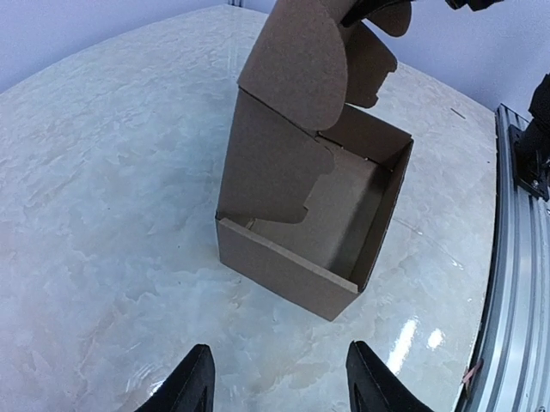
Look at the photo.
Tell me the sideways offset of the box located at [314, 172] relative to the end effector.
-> right by 17 mm
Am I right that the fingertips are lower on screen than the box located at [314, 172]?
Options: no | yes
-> yes
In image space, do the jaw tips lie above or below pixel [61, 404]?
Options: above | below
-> above
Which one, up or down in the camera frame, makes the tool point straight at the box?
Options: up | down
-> up
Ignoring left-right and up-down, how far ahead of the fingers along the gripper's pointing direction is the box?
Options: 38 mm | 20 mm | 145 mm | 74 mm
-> 74 mm
